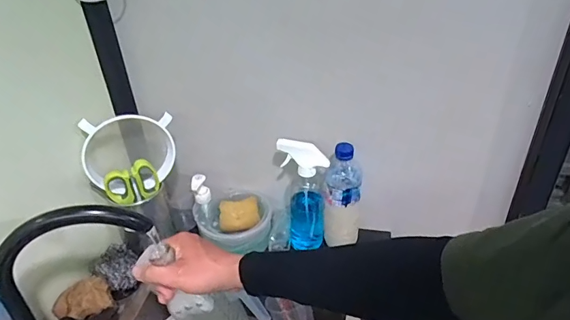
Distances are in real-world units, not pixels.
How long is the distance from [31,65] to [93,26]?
121 millimetres

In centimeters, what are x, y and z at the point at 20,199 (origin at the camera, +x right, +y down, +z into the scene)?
(-45.4, 6.8, 72.4)

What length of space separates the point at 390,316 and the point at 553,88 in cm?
53.3

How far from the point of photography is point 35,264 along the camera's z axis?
0.631 m

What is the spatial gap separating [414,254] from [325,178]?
0.360 meters

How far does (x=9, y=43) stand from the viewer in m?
0.656

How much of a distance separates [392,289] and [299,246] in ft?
1.272

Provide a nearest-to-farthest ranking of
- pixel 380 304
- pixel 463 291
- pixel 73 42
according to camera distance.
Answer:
pixel 463 291 < pixel 380 304 < pixel 73 42

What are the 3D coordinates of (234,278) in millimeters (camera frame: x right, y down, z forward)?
(-60, 143, 508)

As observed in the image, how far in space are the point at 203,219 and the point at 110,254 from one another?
0.174 m

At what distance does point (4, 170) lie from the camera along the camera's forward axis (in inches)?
27.85

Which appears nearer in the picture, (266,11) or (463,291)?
(463,291)

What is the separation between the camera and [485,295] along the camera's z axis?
0.321 m

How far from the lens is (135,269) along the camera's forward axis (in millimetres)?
516

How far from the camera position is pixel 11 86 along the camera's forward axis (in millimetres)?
680

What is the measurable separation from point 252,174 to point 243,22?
1.012 ft

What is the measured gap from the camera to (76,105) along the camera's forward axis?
72.6cm

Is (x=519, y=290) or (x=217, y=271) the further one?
(x=217, y=271)

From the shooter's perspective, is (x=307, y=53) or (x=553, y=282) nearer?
(x=553, y=282)

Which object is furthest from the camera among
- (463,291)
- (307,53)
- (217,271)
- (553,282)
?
(307,53)

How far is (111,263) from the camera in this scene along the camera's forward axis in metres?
0.700

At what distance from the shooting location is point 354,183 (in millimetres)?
784

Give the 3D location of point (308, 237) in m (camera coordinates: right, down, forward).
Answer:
(0.046, 0.153, 0.827)
